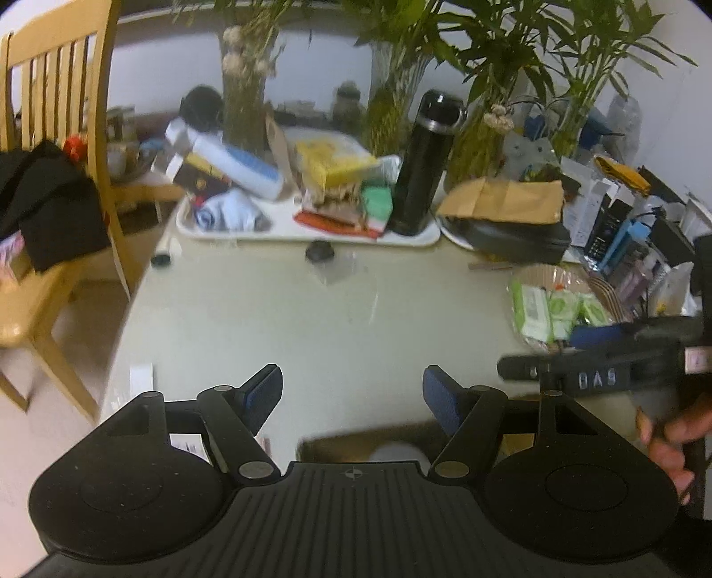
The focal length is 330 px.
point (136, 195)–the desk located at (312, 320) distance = 26.1 in
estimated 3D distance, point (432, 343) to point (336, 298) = 5.3 in
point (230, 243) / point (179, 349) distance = 7.3 in
